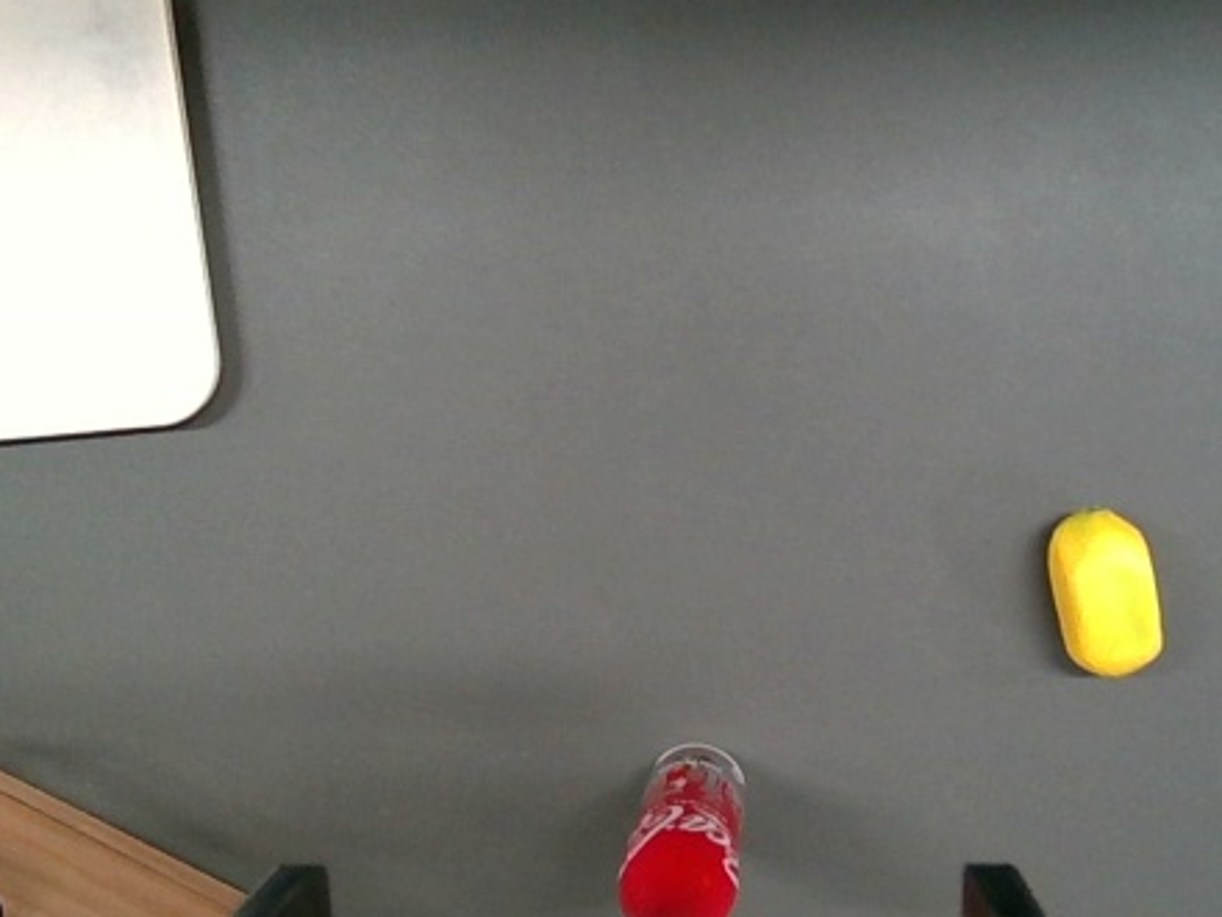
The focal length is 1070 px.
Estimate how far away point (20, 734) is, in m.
0.60
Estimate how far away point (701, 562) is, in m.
0.56
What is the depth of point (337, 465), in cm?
56.7
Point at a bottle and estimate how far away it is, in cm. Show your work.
Position in the image: (679, 871)
Edge pixels: (620, 877), (736, 884)
Size in pixels = sqrt((736 - 620)^2 + (884 - 877)^2) = 116 px
Actual size: about 5.1 cm
Distance from the camera = focal length * actual size / size in pixels = 1070 * 5.1 / 116 = 47.0 cm
